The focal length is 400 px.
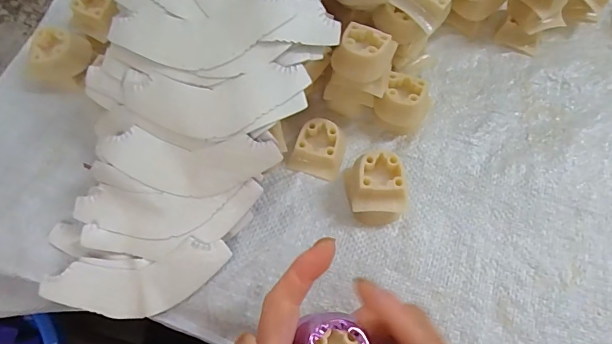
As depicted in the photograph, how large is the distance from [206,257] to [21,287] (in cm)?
13.4

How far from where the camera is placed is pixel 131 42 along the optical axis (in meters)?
0.259

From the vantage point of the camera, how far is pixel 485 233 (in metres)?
0.278

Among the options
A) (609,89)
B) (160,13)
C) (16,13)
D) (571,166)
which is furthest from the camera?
(16,13)

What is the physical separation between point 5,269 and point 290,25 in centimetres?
24.4

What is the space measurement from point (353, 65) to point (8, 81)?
27.9 cm

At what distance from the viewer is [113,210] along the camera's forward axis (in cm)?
26.5

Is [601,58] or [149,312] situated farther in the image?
[601,58]

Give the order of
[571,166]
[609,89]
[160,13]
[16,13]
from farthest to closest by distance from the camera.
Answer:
[16,13] > [609,89] > [571,166] > [160,13]

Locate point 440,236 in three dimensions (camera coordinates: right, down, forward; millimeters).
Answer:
(96, 46, 277)

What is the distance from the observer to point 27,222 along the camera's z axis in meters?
0.281

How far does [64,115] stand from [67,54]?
0.048 m

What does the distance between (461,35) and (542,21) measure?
0.210ft

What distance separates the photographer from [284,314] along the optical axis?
0.626 feet

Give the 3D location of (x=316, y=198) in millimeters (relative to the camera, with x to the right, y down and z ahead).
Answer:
(8, 19, 291)

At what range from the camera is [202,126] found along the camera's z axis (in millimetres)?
250

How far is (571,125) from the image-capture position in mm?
311

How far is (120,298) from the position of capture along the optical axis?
258mm

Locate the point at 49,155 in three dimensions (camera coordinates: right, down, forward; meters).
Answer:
(-0.189, -0.012, 0.303)

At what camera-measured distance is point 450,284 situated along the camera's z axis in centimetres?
26.3

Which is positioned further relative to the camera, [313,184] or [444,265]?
[313,184]

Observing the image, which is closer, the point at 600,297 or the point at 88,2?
the point at 600,297

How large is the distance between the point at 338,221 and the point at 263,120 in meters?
0.093
